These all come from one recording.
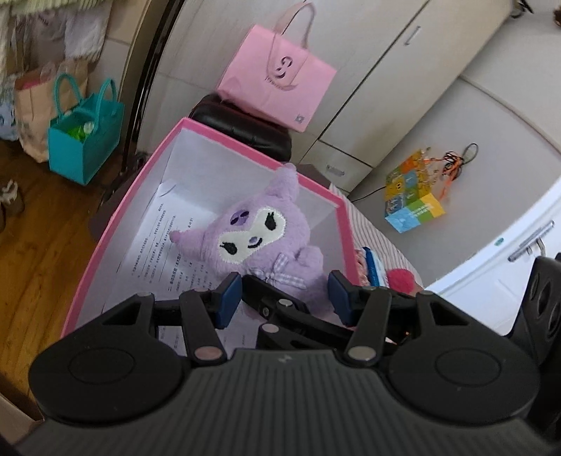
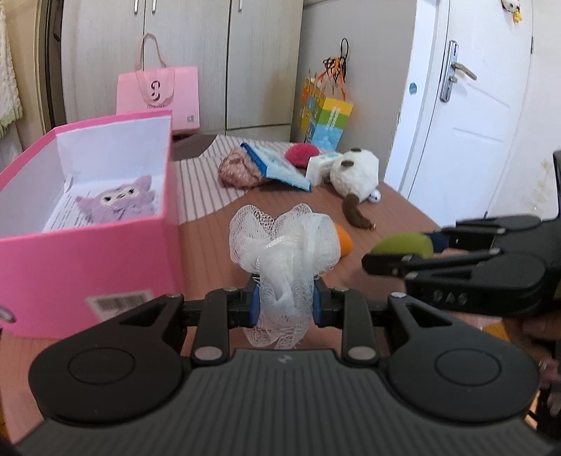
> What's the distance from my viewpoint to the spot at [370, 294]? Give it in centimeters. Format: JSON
{"answer_cm": 24.0}
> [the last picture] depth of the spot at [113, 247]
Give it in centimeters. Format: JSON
{"answer_cm": 12.2}
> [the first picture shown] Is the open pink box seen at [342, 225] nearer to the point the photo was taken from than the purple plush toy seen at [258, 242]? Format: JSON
{"answer": false}
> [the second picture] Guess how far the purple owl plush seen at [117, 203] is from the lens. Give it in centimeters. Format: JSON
{"answer_cm": 25.3}
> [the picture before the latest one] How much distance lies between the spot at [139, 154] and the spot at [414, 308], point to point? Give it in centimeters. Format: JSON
{"answer_cm": 116.7}
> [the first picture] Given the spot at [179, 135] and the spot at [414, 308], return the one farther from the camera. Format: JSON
{"answer": "spot at [179, 135]"}
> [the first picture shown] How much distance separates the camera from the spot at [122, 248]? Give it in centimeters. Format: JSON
{"answer_cm": 19.2}
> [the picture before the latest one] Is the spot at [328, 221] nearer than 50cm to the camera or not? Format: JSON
{"answer": true}
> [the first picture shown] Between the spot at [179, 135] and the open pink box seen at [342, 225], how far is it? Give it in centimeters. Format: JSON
{"answer_cm": 19.9}
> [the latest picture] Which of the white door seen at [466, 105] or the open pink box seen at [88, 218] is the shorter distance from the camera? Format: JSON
{"answer": "open pink box"}
